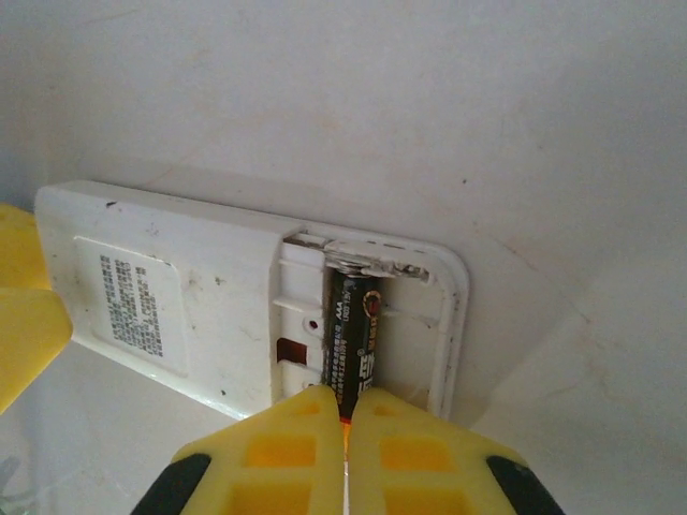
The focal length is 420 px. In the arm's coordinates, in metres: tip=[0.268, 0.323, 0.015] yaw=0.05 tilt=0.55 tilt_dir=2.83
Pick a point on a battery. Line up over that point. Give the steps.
Battery: at (352, 335)
Where the gripper would land: (363, 391)
Gap right in the image: about 0.004 m
Gap up in the image: about 0.022 m
Image right, in the arm's axes = (cos(yaw), sin(yaw)) = (cos(0.05), sin(0.05)) = (0.999, 0.050)
Image up, in the arm's axes = (-sin(yaw), cos(yaw)) = (-0.050, 0.999)
Move = gap right * image right + gap up * image up = 0.004 * (0.999, 0.050) + 0.022 * (-0.050, 0.999) = (0.003, 0.022) m
New position = tip + move = (0.268, 0.323) + (0.003, 0.022) = (0.271, 0.345) m
Distance to move = sqrt(0.003^2 + 0.022^2) = 0.022 m
Already lined up (within 0.02 m)? 0.022 >= 0.02, so no
